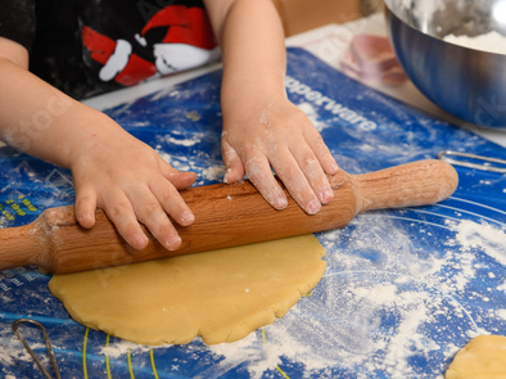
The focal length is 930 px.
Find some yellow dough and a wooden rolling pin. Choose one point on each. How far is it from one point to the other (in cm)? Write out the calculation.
Yellow dough: at (195, 292), depth ≈ 68.8 cm
Wooden rolling pin: at (206, 234), depth ≈ 70.2 cm
Difference in the image plane ≈ 4.3 cm
Depth difference = 70.2 − 68.8 = 1.4 cm
Straight-line distance = √(difference in the image plane² + depth difference²) = √(4.3² + 1.4²) = 4.5 cm
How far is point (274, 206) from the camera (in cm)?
71.5
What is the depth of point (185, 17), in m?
0.968
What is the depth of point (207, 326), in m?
0.663
